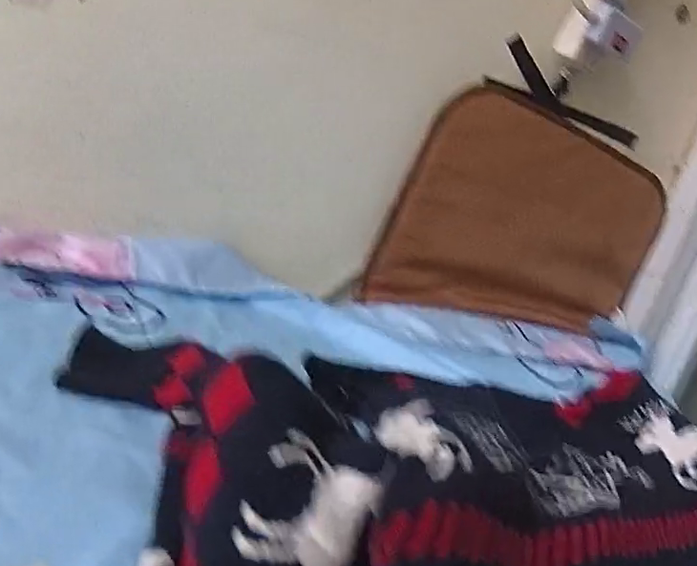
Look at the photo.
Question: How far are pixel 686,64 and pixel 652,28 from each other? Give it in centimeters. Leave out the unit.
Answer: 7.8

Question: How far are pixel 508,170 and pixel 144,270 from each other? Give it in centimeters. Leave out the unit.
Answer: 36.2

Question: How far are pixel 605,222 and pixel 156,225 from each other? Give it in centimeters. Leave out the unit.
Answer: 49.4

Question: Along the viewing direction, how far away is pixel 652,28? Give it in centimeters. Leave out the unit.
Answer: 72.4

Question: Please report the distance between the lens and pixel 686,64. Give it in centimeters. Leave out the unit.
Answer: 76.6

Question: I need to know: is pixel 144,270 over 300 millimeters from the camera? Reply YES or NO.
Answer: YES

